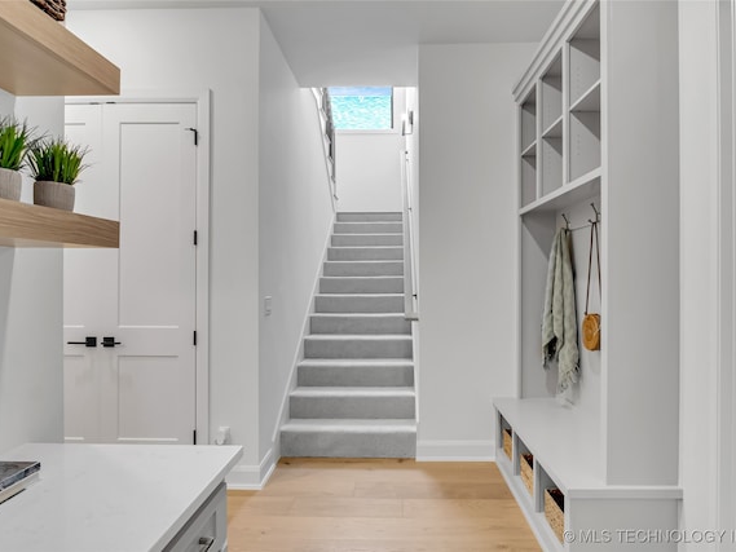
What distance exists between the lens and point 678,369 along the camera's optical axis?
6.27 ft

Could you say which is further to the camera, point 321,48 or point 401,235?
point 401,235

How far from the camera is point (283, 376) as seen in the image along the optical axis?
3.69 meters

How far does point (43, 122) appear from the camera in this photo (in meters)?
1.52

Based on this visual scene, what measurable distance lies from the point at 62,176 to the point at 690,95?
1858mm

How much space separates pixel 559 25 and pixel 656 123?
853 mm

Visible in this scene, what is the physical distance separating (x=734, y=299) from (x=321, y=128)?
14.6 feet

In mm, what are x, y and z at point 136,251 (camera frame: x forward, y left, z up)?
(3061, 1311, 139)

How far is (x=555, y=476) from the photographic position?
2.06 meters

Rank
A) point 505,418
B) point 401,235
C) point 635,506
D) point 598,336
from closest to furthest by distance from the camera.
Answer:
point 635,506 < point 598,336 < point 505,418 < point 401,235

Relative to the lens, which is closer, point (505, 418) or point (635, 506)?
point (635, 506)

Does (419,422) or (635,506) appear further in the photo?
(419,422)

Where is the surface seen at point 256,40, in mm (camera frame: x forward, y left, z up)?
(3081, 638, 1354)

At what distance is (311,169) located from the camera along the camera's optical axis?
16.1ft

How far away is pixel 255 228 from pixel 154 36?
126cm

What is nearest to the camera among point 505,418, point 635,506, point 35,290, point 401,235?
point 35,290

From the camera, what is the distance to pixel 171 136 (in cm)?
307

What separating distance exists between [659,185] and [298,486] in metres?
2.39

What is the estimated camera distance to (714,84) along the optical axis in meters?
1.56

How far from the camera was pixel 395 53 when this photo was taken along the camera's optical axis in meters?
3.69

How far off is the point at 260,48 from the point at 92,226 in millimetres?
2142

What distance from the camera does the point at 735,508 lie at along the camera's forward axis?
1529 millimetres

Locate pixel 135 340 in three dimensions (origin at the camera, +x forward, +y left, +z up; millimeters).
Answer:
(3055, 1316, -366)
